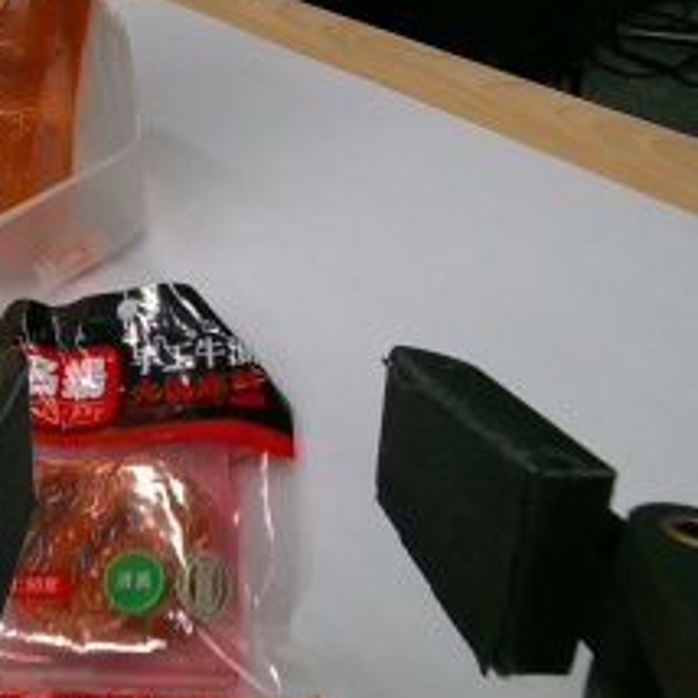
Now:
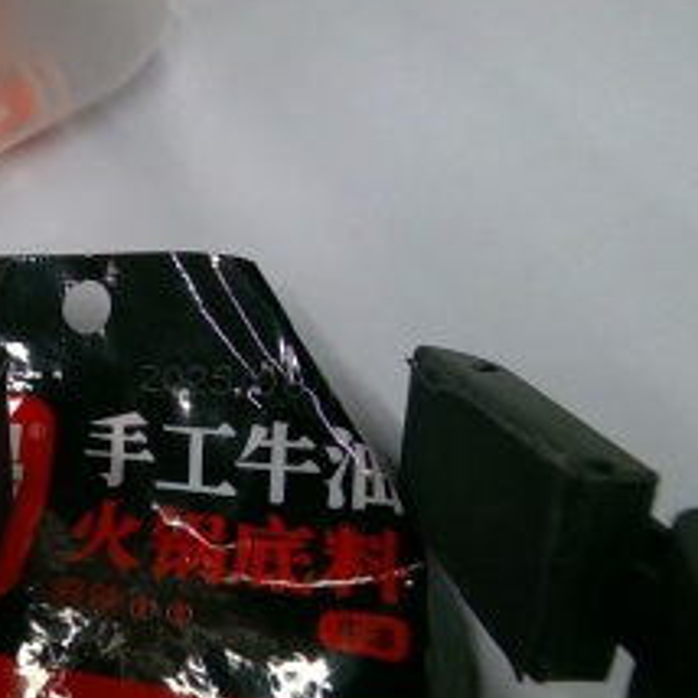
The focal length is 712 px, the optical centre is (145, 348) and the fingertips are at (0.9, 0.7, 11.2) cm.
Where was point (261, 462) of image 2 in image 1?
[203, 352]
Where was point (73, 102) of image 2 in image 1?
[108, 249]
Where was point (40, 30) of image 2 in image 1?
[96, 219]
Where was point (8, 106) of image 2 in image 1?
[80, 252]
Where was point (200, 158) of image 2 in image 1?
[166, 267]
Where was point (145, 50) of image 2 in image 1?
[136, 228]
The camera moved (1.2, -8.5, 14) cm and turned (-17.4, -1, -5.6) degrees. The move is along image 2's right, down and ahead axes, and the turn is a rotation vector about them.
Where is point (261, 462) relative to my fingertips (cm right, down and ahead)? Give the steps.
Same point in image 1: (203, 352)
Lens distortion: small
Corrected for the turn = (203, 352) rotated by (17.4, 1, 5.6) degrees = (229, 136)
Parallax in y = 136 - 462 = -326 px
Pixels from centre = 136 - 348 = -212 px
Depth = (focal length × move down - pixels from centre × move ahead) / parallax = (712 × (-8.5) - (-212) × 14) / (-326) = (-6052 - (-2968)) / (-326) = -3084 / (-326) = 9.5 cm
Right of the camera = (x - centre x) × depth / focal length = (261 - 145) × 9.5 / 712 = 1.5 cm
Down from the camera = (y - centre y) × depth / focal length = (462 - 348) × 9.5 / 712 = 1.5 cm
Offset = (right, down, depth) - fingertips = (1.5, 1.5, 9.5) - (0.9, 0.7, 11.2) = (0.6, 0.8, -1.7) cm
Would closing now pinch that exact spot? yes
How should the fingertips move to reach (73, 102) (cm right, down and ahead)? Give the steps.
Same point in image 1: (108, 249)
Lens distortion: small
Corrected for the turn = (108, 249) rotated by (17.4, 1, 5.6) degrees = (140, 9)
Parallax in y = 9 - 102 = -93 px
Pixels from centre = 9 - 348 = -339 px
Depth = (focal length × move down - pixels from centre × move ahead) / parallax = (712 × (-8.5) - (-339) × 14) / (-93) = (-6052 - (-4746)) / (-93) = -1306 / (-93) = 14.0 cm
Right of the camera = (x - centre x) × depth / focal length = (73 - 145) × 14.0 / 712 = -1.4 cm
Down from the camera = (y - centre y) × depth / focal length = (102 - 348) × 14.0 / 712 = -4.8 cm
Offset = (right, down, depth) - fingertips = (-1.4, -4.8, 14.0) - (0.9, 0.7, 11.2) = (-2.3, -5.5, 2.8) cm
Would closing now pinch that exact spot? no
